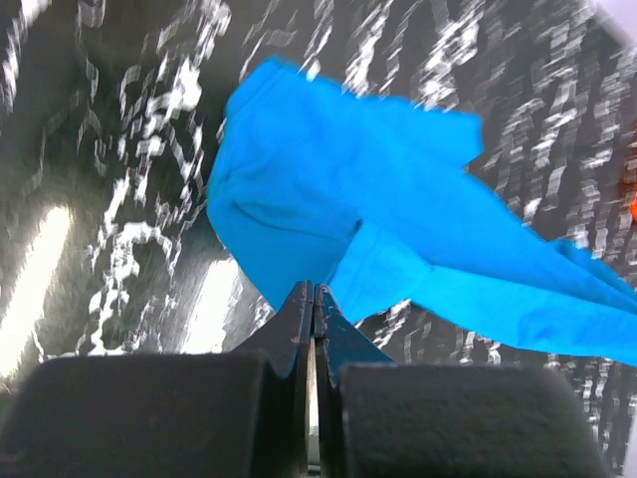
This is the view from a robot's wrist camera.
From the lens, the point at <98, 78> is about 32.0 centimeters away.
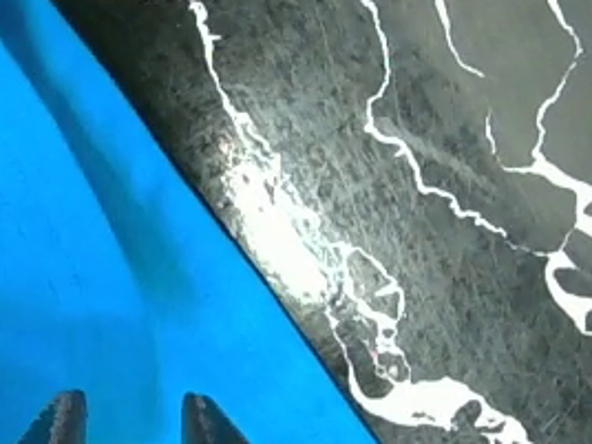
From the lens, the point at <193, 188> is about 20.3 centimeters away.
